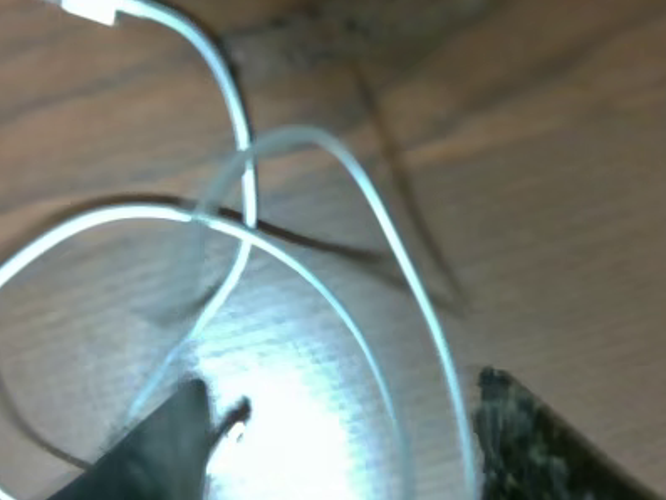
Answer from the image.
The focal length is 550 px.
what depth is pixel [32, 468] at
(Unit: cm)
Around 19.7 cm.
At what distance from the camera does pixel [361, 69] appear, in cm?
Around 16.3 cm.
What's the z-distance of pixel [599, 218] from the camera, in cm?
Around 17.8 cm.
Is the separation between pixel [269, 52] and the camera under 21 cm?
Yes.
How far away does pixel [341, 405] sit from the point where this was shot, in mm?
Around 194 mm.
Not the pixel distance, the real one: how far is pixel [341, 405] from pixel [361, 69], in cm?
Around 11.4 cm.
